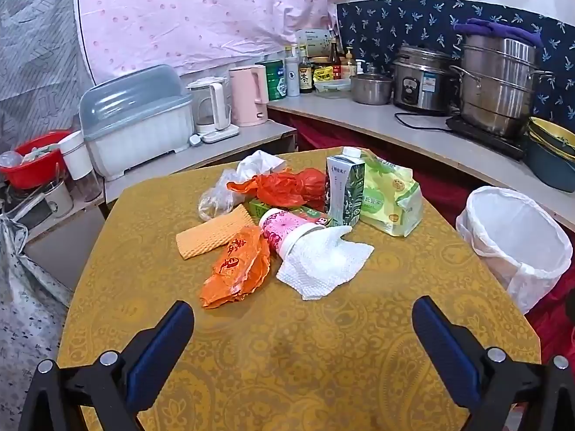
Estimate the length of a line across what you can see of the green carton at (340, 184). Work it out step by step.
True size ≈ 5.9 cm
Opposite edges: (325, 184), (363, 186)
Size in pixels = √((363 − 325)² + (186 − 184)²) = 38 px
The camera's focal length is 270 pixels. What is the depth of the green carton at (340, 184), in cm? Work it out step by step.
Distance from the camera = focal length × true size ÷ size in pixels = 270 × 5.9 ÷ 38 = 41.9 cm
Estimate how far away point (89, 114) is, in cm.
58.9
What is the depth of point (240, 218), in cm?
43.9
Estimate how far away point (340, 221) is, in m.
0.431
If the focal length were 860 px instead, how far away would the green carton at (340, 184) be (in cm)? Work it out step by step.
Distance from the camera = focal length × true size ÷ size in pixels = 860 × 5.9 ÷ 38 = 133.5 cm
